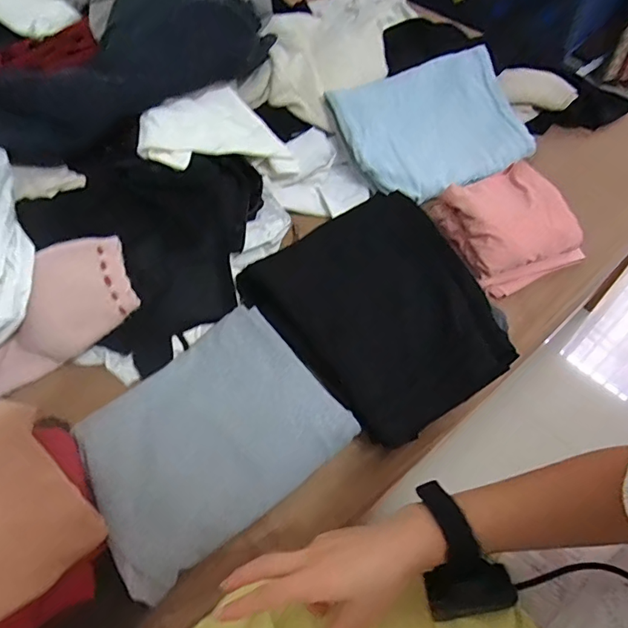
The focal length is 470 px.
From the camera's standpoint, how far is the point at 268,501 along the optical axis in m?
0.49

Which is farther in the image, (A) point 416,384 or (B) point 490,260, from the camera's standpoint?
(B) point 490,260

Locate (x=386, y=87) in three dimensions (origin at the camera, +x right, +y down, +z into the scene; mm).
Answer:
(121, -376, 779)

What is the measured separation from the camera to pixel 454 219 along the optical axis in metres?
0.67

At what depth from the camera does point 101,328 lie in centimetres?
58.1

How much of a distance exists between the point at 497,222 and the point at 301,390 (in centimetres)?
34.7

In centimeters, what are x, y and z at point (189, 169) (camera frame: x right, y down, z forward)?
(-18.2, -21.1, 68.3)

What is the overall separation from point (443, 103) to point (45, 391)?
755mm

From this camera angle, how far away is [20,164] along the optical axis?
0.68 m

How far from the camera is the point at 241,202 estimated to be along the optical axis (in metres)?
0.71

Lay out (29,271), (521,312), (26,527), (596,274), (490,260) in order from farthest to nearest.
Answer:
(521,312) → (596,274) → (490,260) → (29,271) → (26,527)

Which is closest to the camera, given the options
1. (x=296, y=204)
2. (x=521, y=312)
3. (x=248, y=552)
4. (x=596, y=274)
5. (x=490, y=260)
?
(x=248, y=552)

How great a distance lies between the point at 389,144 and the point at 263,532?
23.54 inches

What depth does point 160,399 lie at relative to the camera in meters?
0.54

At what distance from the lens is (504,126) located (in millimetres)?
797

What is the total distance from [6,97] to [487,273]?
0.69 meters

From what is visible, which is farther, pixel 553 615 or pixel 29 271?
pixel 29 271

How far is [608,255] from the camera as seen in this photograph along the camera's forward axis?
106.3cm

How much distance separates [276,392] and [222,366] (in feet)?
0.26

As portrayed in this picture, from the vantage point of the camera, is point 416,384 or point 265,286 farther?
point 265,286

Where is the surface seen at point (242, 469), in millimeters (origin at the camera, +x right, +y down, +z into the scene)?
(-74, 163, 490)

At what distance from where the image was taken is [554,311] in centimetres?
121.1

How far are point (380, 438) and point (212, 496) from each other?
19.3 centimetres
